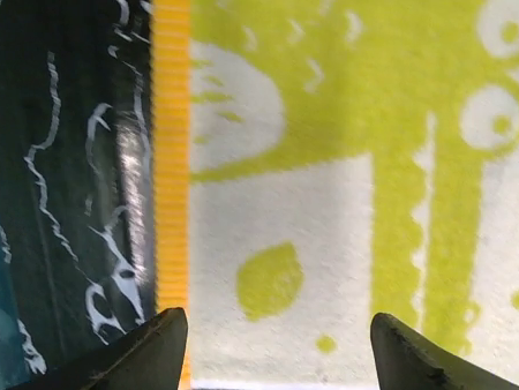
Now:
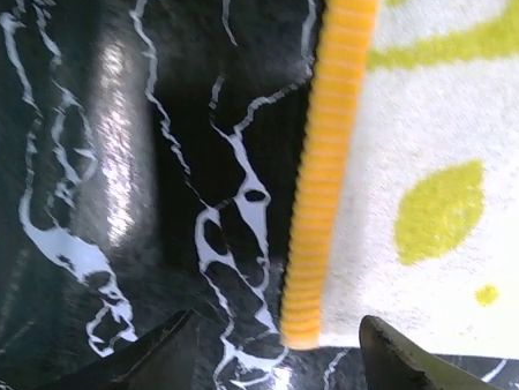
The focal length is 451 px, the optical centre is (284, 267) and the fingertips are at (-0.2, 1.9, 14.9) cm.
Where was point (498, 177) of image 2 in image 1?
[310, 252]
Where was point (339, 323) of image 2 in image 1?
[206, 370]
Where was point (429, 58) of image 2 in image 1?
[232, 174]
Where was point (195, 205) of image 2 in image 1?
[84, 283]
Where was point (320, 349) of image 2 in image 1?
out of view
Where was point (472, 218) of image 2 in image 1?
[296, 284]
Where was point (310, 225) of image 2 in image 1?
[170, 292]
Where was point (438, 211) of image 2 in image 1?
[268, 280]
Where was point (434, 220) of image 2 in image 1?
[267, 287]
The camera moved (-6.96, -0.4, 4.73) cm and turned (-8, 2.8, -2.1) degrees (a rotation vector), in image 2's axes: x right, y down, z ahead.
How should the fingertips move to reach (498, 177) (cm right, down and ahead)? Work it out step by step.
Match in image 1: (310, 252)
Lens distortion: small
Corrected for the turn = (310, 252) rotated by (8, -2.8, 2.1) degrees = (290, 189)
Parallax in x = 290 − 498 = -208 px
Pixels from centre = 290 − 284 = 6 px
Depth = (focal length × move right − pixels from centre × move ahead) ÷ parallax = (451 × (-6.96) − 6 × 4.73) ÷ (-208) = (-3138.96 − 28.38) ÷ (-208) = -3167.34 ÷ (-208) = 15.2 cm
Right of the camera = (x − centre x) × depth ÷ focal length = (498 − 284) × 15.2 ÷ 451 = 7.2 cm
Down from the camera = (y − centre y) × depth ÷ focal length = (177 − 267) × 15.2 ÷ 451 = -3.0 cm
Offset = (right, down, depth) − fingertips = (7.2, -3.0, 15.2) − (-0.2, 1.9, 14.9) = (7.4, -4.9, 0.3) cm
Would closing now pinch that exact spot? no
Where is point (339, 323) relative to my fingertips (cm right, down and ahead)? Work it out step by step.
Match in image 1: (206, 370)
Lens distortion: small
Corrected for the turn = (206, 370) rotated by (8, -2.8, 2.1) degrees = (182, 303)
Parallax in x = 182 − 339 = -157 px
Pixels from centre = 182 − 284 = -102 px
Depth = (focal length × move right − pixels from centre × move ahead) ÷ parallax = (451 × (-6.96) − (-102) × 4.73) ÷ (-157) = (-3138.96 − (-482.46)) ÷ (-157) = -2656.5 ÷ (-157) = 16.9 cm
Right of the camera = (x − centre x) × depth ÷ focal length = (339 − 284) × 16.9 ÷ 451 = 2.1 cm
Down from the camera = (y − centre y) × depth ÷ focal length = (323 − 267) × 16.9 ÷ 451 = 2.1 cm
Offset = (right, down, depth) − fingertips = (2.1, 2.1, 16.9) − (-0.2, 1.9, 14.9) = (2.3, 0.2, 2.0) cm
Would closing now pinch that exact spot? maybe
